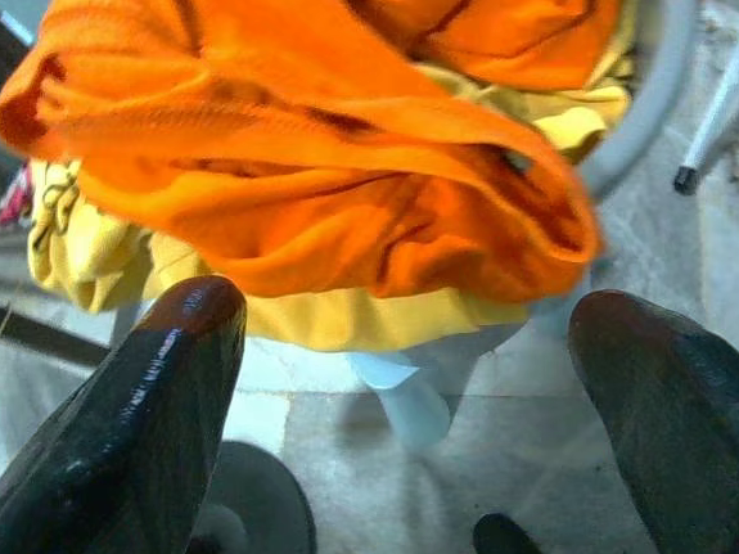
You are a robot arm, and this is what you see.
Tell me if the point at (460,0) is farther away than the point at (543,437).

No

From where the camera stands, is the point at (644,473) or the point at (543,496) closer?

Closer: the point at (644,473)

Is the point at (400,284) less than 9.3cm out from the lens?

No

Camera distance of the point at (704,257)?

Roughly 76.7cm.

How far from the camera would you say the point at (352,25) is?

18.6cm.

